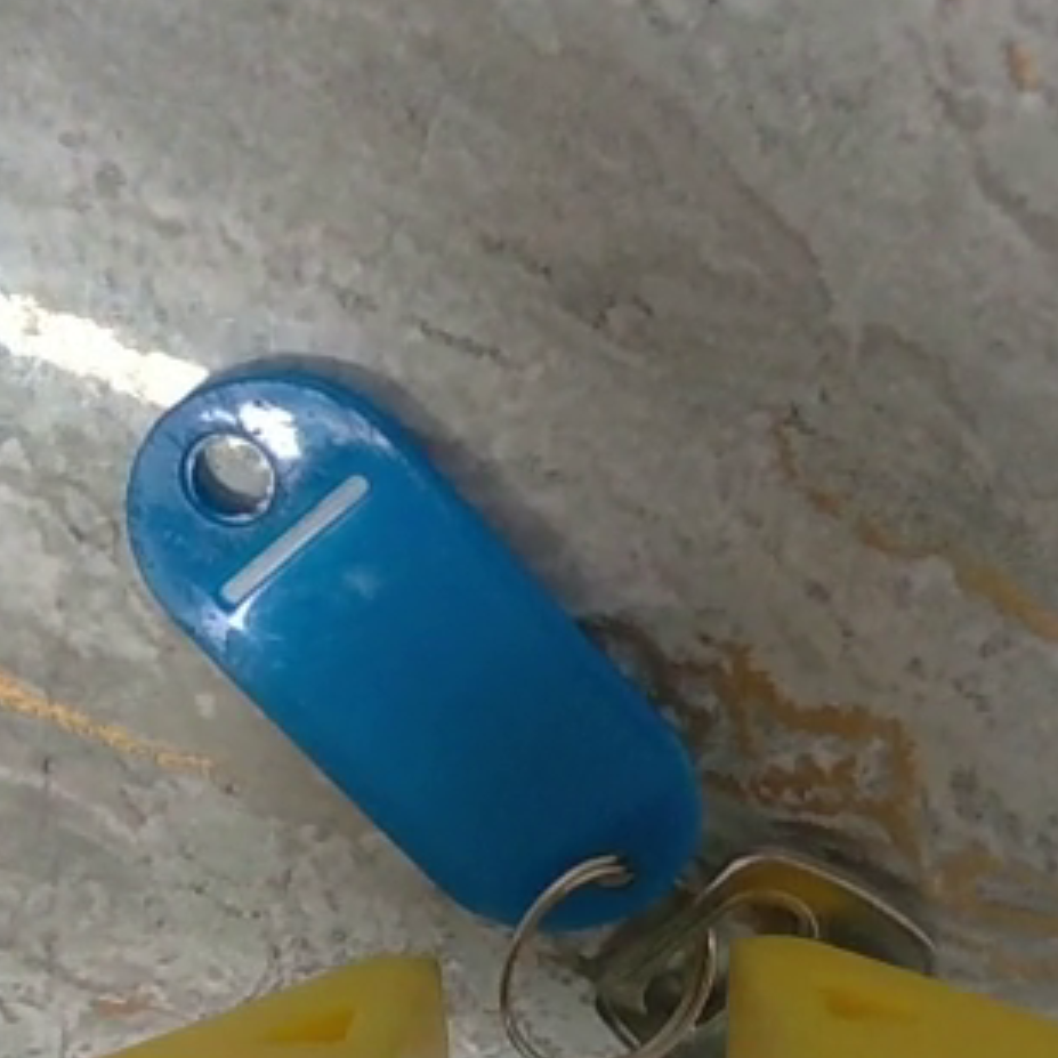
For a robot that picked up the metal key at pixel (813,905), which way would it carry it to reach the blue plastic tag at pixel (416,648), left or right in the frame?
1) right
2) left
2
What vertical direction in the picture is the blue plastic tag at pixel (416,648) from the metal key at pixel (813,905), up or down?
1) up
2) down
1
